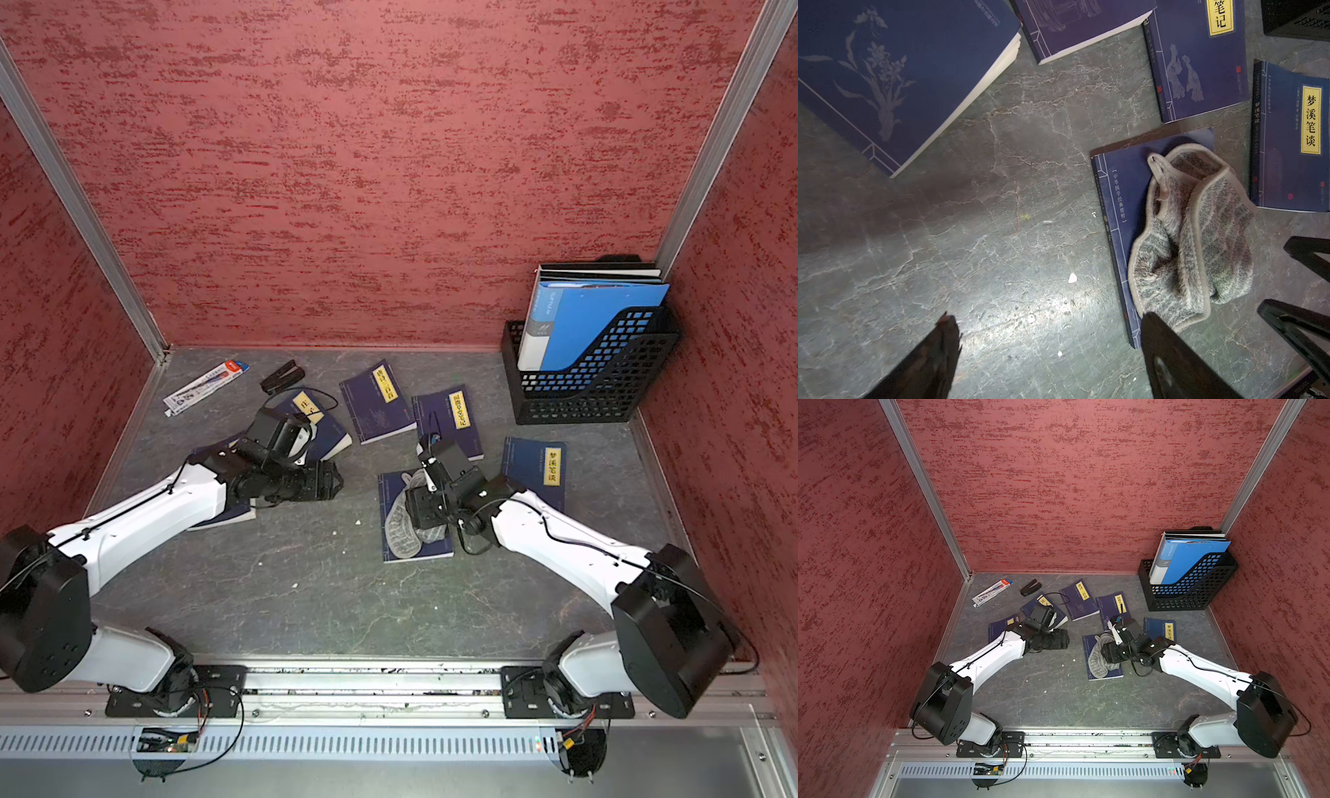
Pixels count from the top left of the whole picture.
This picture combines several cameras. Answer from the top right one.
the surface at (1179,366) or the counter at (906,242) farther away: The counter at (906,242)
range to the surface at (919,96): 5.7 inches
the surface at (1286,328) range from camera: 6.1 inches
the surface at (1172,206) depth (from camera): 8.9 inches
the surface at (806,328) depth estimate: 5.2 inches
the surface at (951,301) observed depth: 6.6 inches
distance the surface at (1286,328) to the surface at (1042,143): 8.3 inches
